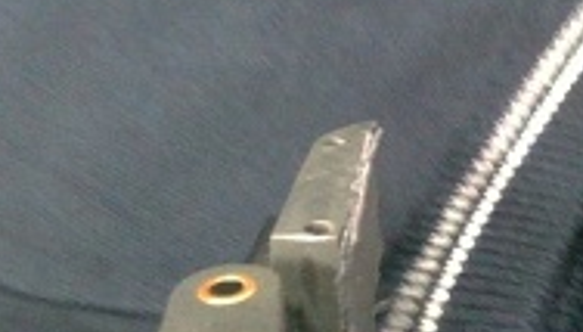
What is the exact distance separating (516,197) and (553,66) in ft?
0.085

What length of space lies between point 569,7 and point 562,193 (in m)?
0.037

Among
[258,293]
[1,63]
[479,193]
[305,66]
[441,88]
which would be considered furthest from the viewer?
[1,63]

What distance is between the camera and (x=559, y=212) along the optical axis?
0.314ft

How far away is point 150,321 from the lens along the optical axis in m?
0.143

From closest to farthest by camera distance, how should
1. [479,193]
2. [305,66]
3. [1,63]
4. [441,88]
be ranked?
[479,193], [441,88], [305,66], [1,63]

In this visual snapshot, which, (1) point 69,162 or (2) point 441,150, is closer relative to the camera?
(2) point 441,150

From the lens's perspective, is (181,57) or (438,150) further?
(181,57)

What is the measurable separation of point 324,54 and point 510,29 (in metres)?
0.042

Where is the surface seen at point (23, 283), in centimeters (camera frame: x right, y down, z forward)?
(-5.6, 2.5, 16.2)

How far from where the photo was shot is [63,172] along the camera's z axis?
16.5 centimetres

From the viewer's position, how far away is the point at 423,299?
0.317 feet

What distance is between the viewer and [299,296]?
0.072 meters

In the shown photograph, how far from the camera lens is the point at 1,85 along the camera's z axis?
186mm

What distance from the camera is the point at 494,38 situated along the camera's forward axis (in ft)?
0.399

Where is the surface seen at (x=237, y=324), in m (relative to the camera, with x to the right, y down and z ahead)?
(-0.005, 0.014, 0.065)

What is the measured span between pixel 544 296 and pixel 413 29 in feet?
0.211

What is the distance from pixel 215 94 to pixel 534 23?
73 millimetres

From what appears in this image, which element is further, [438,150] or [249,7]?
[249,7]

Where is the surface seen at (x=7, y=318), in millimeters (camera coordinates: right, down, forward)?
(-58, 32, 159)

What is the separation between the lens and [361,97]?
13.6 cm

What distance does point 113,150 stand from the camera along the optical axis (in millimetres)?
162

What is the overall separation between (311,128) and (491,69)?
40mm
